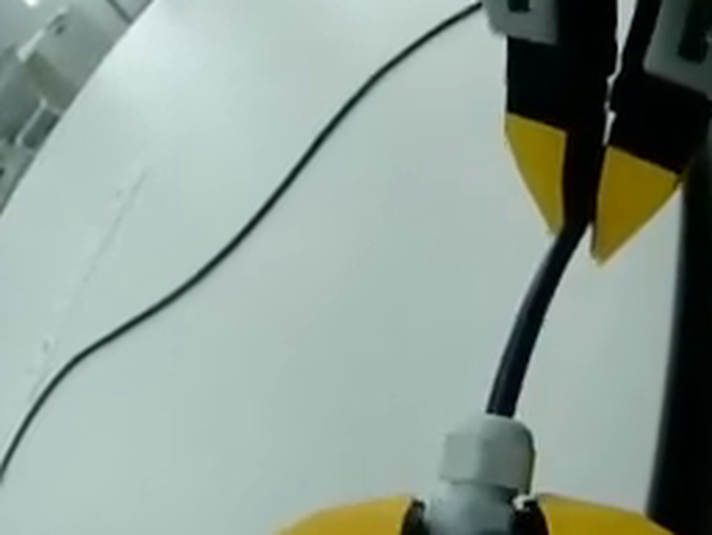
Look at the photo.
Input: I'm trying to tell which is farther from the camera, the spot at (649,400) or the spot at (250,237).
1: the spot at (649,400)
2: the spot at (250,237)
Output: 2
Input: How far apart, point to point, are the spot at (649,400) and the spot at (250,237)?
1: 0.318 m
2: 0.151 m
3: 0.667 m
4: 1.401 m
Output: 1
Input: How far is the spot at (392,20) from me, looking through this camera?
1: 0.517 m
2: 1.069 m
Output: 1
Input: What distance is the spot at (693,322) from the camera at?
1: 0.647 m
2: 0.231 m
3: 1.083 m
4: 0.386 m
Output: 2
Input: Measure the straight-line distance from the spot at (527,51) to the spot at (693,322).
1: 0.101 m
2: 0.265 m
3: 0.164 m
Output: 3
